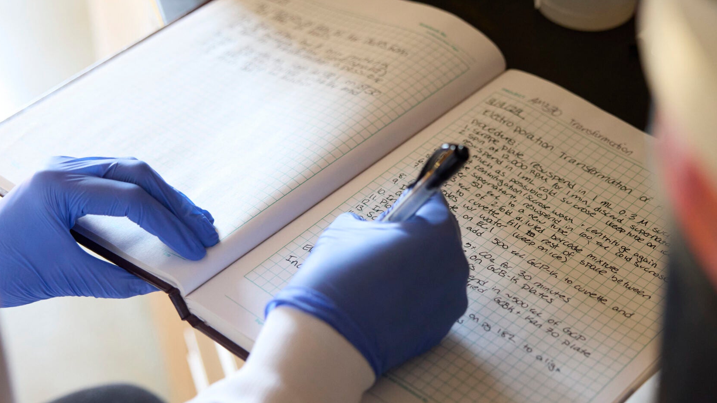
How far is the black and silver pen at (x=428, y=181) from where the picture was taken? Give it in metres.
It's 0.653 m away.
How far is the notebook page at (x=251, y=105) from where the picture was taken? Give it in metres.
It's 0.798 m away.
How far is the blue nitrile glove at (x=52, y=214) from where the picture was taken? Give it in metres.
It's 0.701 m away.
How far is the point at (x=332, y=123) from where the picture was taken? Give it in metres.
It's 0.761 m away.
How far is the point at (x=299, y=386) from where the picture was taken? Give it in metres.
It's 0.593 m away.
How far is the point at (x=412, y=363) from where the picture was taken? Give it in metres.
It's 0.630 m away.
